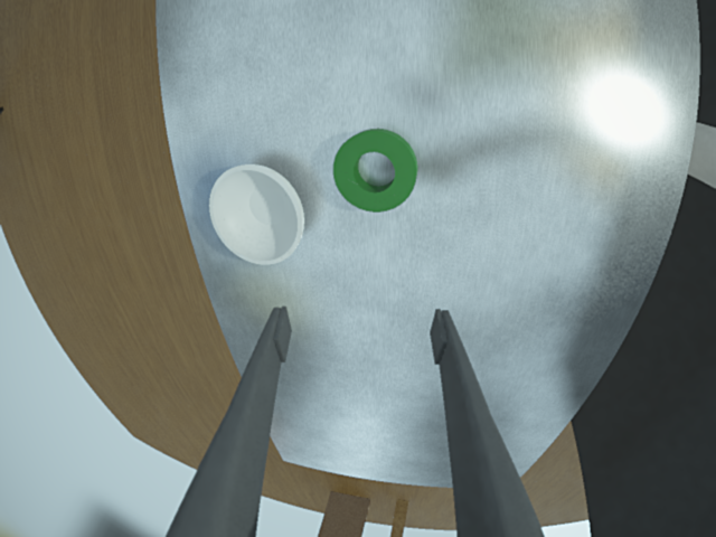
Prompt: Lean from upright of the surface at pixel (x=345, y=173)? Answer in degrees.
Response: 90°

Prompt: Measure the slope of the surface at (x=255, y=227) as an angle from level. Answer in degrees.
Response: 31°

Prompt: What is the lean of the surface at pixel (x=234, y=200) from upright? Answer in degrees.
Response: 51°

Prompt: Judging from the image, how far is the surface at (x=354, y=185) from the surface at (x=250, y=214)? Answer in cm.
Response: 11.5 centimetres

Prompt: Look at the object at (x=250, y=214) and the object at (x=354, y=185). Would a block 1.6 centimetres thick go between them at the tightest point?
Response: yes

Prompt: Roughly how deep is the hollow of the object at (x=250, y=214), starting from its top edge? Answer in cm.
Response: 2.8 centimetres

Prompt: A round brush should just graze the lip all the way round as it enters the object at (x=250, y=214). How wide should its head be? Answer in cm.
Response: 8.6 centimetres

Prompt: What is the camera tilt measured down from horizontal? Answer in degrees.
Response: 56°

